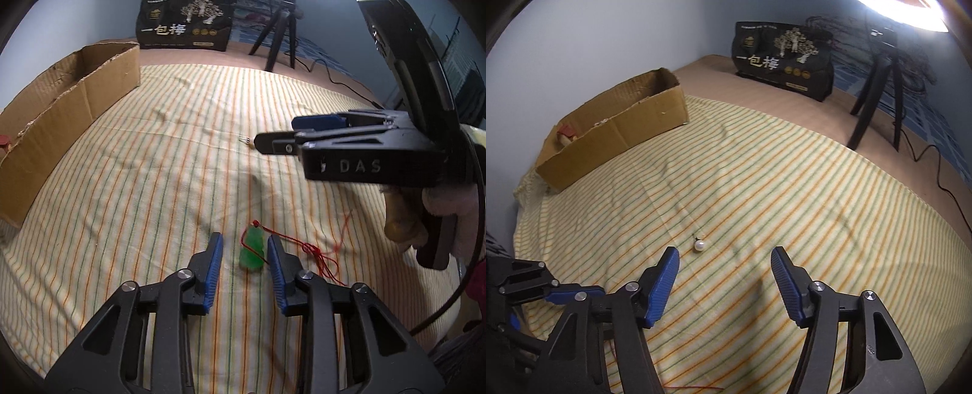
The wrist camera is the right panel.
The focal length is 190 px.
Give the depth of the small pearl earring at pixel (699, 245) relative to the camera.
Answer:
approximately 5.7 in
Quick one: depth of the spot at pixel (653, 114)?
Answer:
approximately 8.4 in
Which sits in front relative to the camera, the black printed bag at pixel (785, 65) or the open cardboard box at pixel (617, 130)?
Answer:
the open cardboard box
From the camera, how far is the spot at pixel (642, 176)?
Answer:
approximately 7.9 in
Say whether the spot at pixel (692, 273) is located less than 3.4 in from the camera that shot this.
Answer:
no
